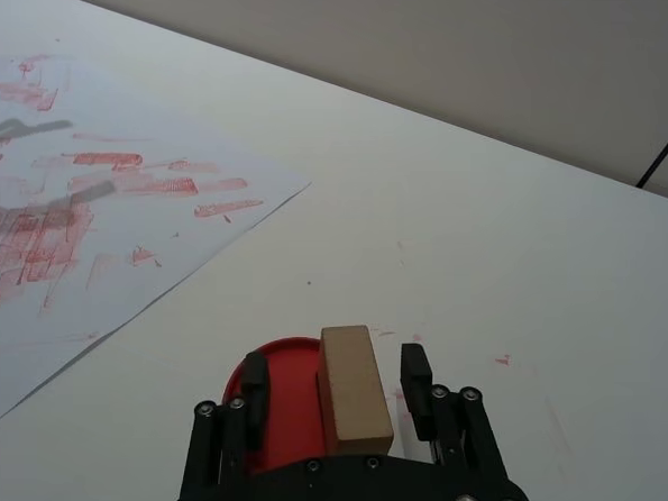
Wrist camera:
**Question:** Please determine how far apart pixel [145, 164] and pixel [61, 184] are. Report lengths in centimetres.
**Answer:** 5.1 centimetres.

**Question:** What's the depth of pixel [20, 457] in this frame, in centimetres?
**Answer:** 15.9 centimetres.

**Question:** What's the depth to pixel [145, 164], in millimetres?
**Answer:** 291 millimetres.

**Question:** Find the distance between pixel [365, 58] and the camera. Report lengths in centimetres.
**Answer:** 39.9 centimetres.

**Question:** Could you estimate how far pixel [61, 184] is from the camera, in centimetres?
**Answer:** 26.5 centimetres.

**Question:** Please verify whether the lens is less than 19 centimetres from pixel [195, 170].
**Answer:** No.

